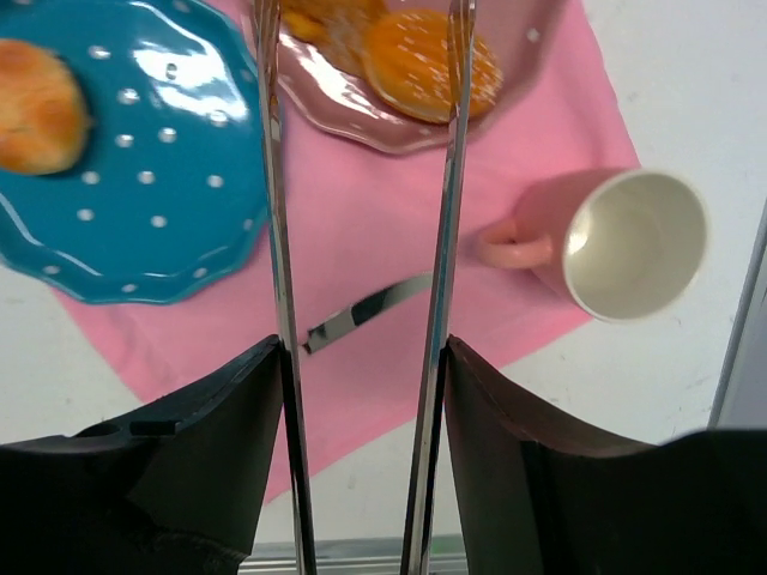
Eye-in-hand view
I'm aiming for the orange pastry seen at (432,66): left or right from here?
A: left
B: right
B
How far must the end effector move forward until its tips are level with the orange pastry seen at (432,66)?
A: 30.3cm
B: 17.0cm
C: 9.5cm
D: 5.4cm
B
